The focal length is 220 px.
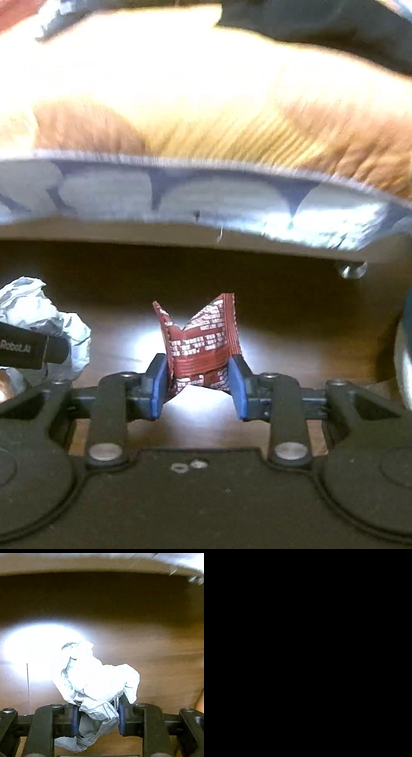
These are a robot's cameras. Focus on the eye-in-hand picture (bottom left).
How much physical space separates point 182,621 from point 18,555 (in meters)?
0.44

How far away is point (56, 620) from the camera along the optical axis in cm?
47.3

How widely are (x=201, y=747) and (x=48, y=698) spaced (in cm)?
42.9

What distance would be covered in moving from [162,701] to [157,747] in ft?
1.51

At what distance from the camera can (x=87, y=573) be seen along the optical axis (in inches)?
19.36

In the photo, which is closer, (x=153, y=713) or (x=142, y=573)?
(x=153, y=713)

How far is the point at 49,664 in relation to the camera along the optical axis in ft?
1.52

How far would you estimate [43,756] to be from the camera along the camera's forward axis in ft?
0.20

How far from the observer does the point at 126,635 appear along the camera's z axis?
498mm

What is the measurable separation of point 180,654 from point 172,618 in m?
0.09

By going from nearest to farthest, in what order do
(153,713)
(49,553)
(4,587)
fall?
(153,713) → (49,553) → (4,587)

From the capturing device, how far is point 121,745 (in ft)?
1.57

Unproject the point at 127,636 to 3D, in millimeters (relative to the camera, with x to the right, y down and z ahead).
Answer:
(59, -42, 498)

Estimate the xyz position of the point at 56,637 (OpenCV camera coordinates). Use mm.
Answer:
(-99, -39, 471)

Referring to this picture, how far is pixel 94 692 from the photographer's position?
0.11m

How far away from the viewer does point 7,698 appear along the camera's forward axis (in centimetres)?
44.4

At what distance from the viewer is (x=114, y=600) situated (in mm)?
499

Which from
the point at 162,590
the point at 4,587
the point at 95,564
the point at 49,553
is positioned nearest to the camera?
the point at 49,553

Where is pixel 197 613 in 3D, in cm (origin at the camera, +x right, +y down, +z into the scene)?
(25.7, -10.9, 53.9)

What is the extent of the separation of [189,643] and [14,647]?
16.77 inches

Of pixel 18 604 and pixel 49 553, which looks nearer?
pixel 49 553

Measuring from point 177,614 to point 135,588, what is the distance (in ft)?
0.42

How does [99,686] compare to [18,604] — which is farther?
[18,604]
